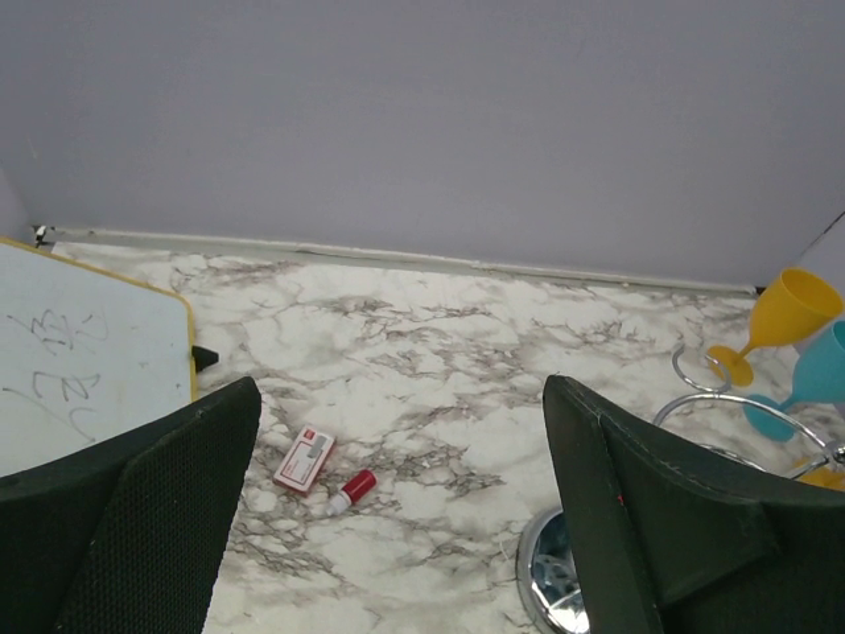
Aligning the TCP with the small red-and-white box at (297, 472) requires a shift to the left.
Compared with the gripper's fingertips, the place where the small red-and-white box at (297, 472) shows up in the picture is lower.
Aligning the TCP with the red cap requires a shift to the left.
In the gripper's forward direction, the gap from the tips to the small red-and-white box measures 13.7 centimeters.
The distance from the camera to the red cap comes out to 52.0 centimeters.
